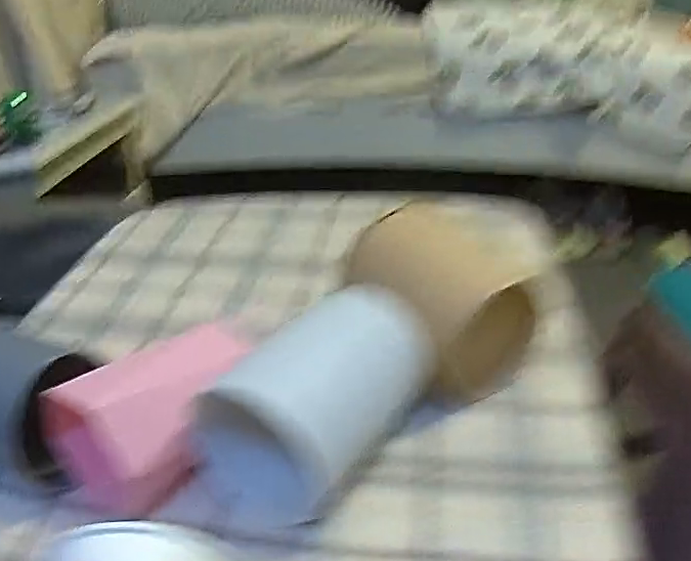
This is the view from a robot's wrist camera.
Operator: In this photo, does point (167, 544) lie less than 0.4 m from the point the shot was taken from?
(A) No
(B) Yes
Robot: B
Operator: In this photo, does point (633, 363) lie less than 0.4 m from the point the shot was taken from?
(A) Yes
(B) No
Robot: B
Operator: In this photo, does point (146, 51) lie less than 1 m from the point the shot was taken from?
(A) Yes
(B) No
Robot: B
